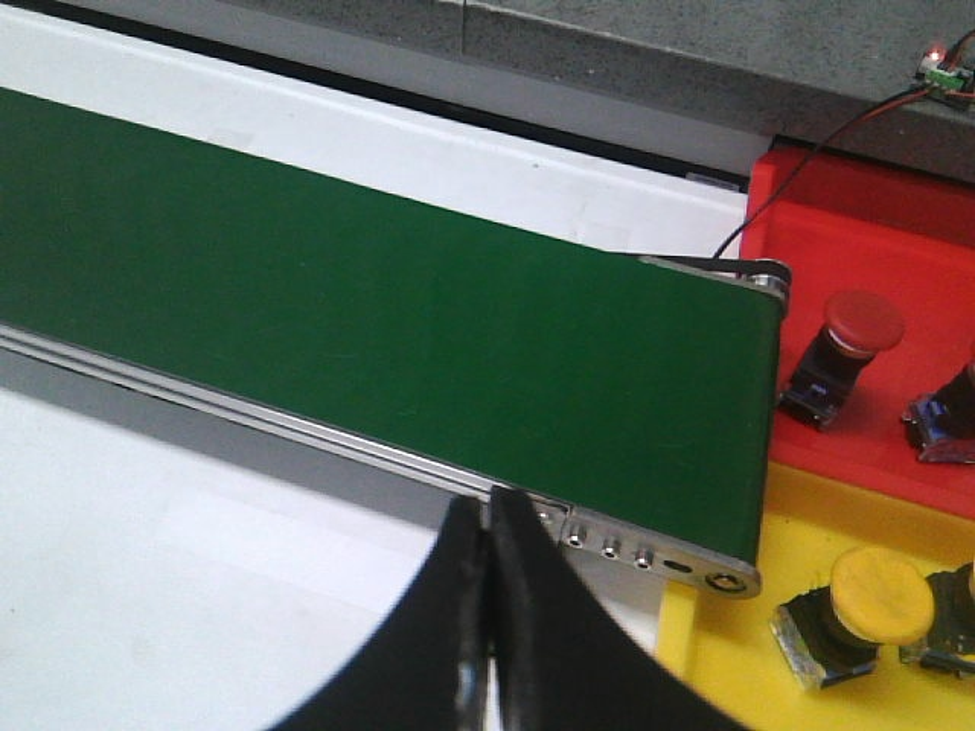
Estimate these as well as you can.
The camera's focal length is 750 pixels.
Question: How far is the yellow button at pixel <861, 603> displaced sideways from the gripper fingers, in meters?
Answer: Roughly 0.138 meters right.

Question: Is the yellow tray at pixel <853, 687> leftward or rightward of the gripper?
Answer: Right, that's it.

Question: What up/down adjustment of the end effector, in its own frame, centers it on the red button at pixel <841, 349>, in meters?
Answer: For the arm to point straight at the red button at pixel <841, 349>, its up/down shift in the gripper's own frame is 0.060 meters down.

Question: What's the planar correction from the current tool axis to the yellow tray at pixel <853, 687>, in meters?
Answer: The gripper should go 0.161 meters right and 0.189 meters down.

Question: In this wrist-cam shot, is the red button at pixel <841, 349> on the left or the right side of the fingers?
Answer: It's right for the red button at pixel <841, 349>.

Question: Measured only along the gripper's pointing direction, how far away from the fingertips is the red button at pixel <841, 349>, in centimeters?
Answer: Approx. 25.1 centimeters.

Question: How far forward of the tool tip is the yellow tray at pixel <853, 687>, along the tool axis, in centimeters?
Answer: Around 16.6 centimeters to go.

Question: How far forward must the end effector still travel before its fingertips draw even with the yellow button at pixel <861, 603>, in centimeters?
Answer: 13.5 centimeters along the approach axis.

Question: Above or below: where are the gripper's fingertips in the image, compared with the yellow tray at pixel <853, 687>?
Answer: In the image, the gripper's fingertips are above the yellow tray at pixel <853, 687>.

